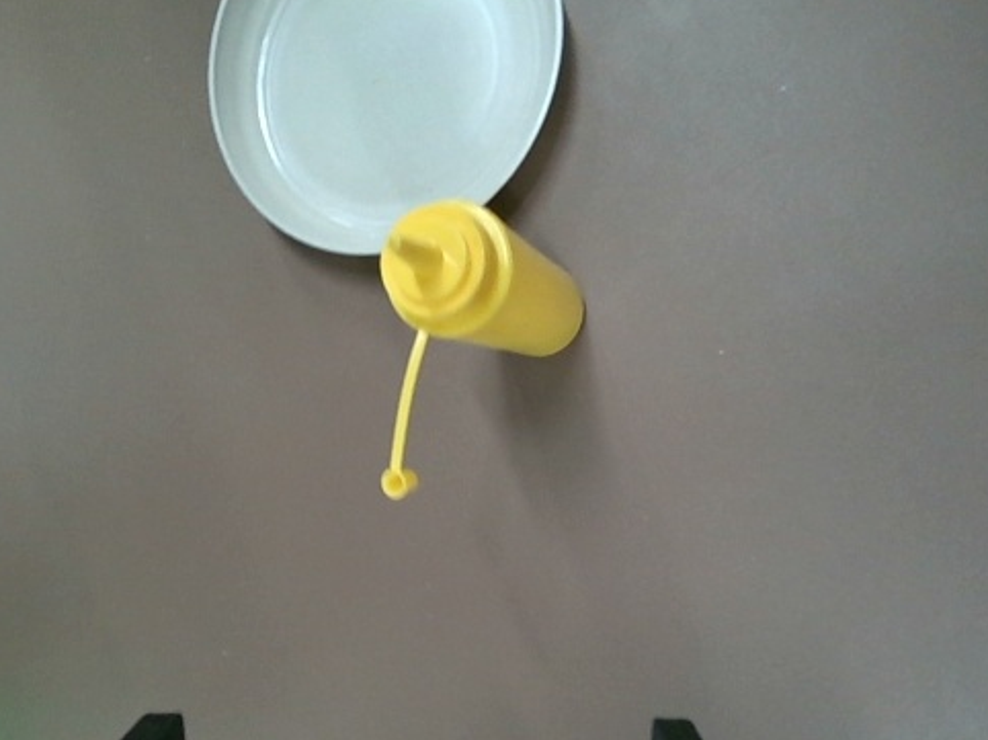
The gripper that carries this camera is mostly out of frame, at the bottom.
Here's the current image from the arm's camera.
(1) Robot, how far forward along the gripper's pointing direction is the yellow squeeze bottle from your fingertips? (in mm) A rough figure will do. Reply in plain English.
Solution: Counting only the direction the gripper points, the yellow squeeze bottle is ahead of the jaw tips by 109 millimetres.
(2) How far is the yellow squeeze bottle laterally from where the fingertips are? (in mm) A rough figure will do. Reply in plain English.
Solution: Laterally, the yellow squeeze bottle lies away from the gripper tips by 8 millimetres to the right.
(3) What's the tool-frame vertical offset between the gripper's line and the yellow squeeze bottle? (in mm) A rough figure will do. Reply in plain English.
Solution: The up/down offset of the yellow squeeze bottle from the tool axis, in the gripper's own frame, is 103 millimetres up.
